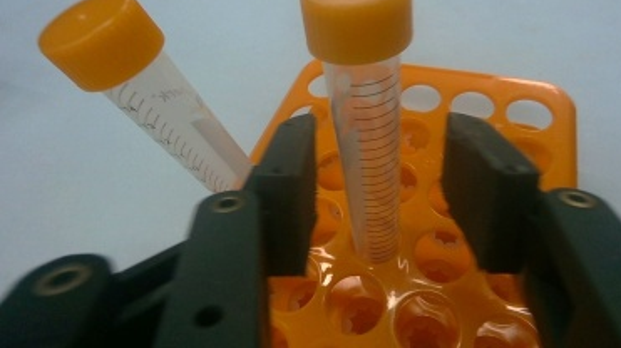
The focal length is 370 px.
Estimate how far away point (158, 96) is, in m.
0.083
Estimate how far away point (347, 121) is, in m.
0.082
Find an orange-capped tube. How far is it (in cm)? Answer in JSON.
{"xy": [355, 0], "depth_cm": 6.3}
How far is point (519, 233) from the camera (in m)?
0.076
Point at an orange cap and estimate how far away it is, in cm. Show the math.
Location: (102, 40)
Edges: (64, 71), (142, 8)
Size in the image = sqrt((142 - 64)^2 + (71 - 8)^2) = 100 px
True size ≈ 2.0 cm
Depth = focal length * true size / size in the image = 370 * 2.0 / 100 = 7.4 cm
